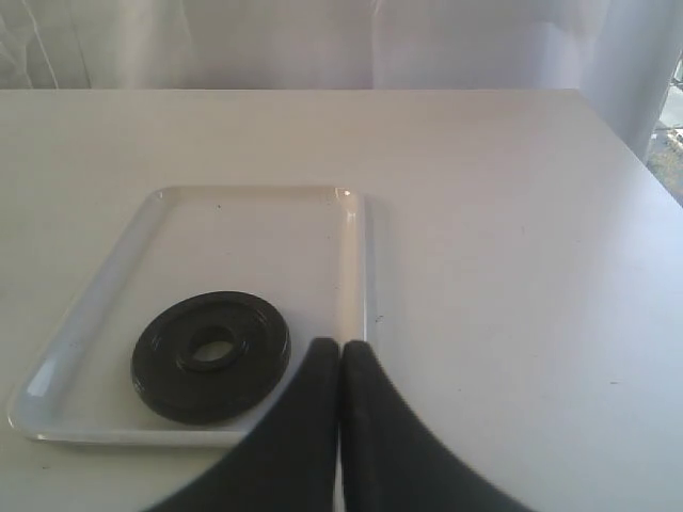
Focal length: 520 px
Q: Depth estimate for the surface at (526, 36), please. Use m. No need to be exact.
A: 0.65 metres
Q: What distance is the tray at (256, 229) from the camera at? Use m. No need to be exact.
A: 0.44 metres
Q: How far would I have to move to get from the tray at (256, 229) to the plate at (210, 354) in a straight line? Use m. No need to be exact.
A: 0.14 metres
